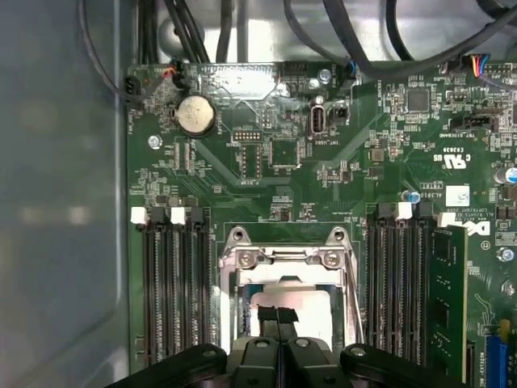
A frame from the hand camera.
Prompt: What's the 3D distance the cpu seen at (311, 303) to the white sticker seen at (456, 196)? Reply in plain English.
Response: Approximately 10.1 cm.

Prompt: How much jaw opening does the white sticker require? Reply in plain English.
Response: About 1.3 cm across.

Prompt: distance camera the board
Reply in plain English.
Response: Roughly 18.0 cm.

